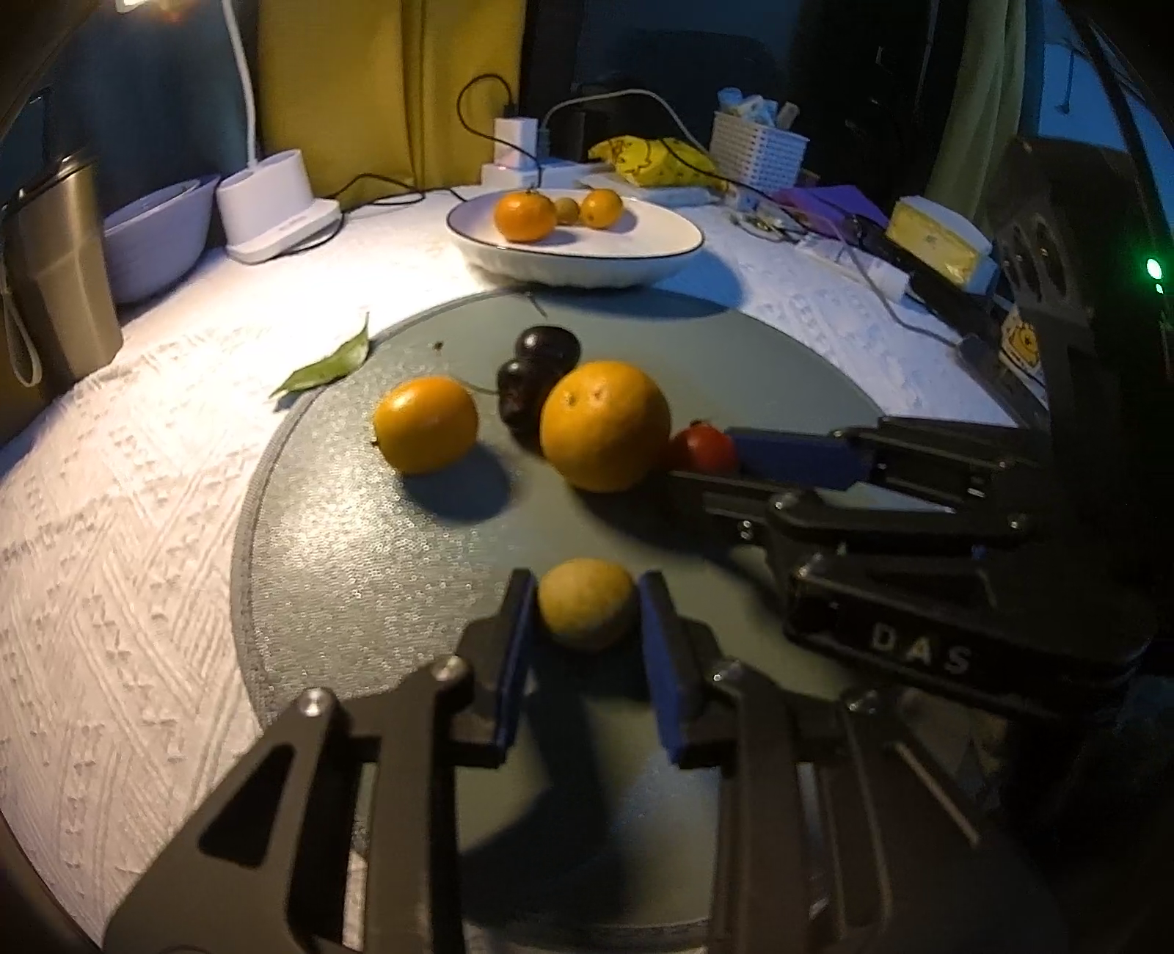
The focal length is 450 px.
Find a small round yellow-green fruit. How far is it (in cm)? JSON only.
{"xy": [587, 603], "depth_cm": 10.8}
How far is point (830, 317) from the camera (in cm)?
29.3
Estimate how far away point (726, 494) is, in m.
0.123
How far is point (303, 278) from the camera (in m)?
0.251
